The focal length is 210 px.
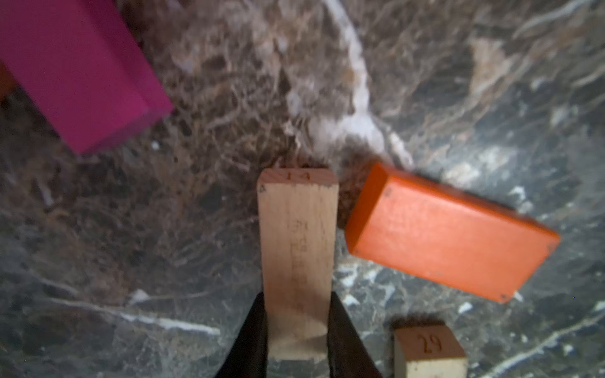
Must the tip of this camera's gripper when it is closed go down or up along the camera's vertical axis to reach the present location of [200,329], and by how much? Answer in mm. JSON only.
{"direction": "down", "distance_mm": 19}

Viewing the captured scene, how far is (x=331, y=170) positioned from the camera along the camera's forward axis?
0.075 metres

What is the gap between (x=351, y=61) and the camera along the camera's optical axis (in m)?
0.066

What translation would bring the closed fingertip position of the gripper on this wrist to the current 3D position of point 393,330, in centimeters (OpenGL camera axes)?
(4.6, -1.6, -0.7)

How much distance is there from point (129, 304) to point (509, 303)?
177 millimetres

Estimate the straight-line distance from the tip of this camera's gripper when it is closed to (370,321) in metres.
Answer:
0.038

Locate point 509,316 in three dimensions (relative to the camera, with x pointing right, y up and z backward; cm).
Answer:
(9.8, -5.7, -9.8)

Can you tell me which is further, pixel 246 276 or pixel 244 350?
pixel 246 276

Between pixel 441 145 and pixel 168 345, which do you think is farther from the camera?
pixel 168 345

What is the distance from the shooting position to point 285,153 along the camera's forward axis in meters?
0.076

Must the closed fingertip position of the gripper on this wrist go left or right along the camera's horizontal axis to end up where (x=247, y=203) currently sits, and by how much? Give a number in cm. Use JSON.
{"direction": "left", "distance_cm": 2.0}

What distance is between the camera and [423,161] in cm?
7.5

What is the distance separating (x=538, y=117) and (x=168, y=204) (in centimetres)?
13.4

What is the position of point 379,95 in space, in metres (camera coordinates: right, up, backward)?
(0.027, 0.027, -0.069)

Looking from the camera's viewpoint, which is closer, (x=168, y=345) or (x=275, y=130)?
(x=275, y=130)

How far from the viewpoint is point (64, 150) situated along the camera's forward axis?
0.253 feet

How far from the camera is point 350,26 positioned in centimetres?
6.3

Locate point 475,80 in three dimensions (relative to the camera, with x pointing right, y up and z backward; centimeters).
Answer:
(5.6, 3.0, -6.6)

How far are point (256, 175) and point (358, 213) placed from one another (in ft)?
0.130

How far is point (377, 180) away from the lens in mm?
70

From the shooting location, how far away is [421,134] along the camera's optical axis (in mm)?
72

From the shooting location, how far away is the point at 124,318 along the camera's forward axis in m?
0.106

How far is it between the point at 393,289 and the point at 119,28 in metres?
0.132

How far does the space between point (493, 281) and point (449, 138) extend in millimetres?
50

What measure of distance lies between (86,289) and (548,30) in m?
0.198
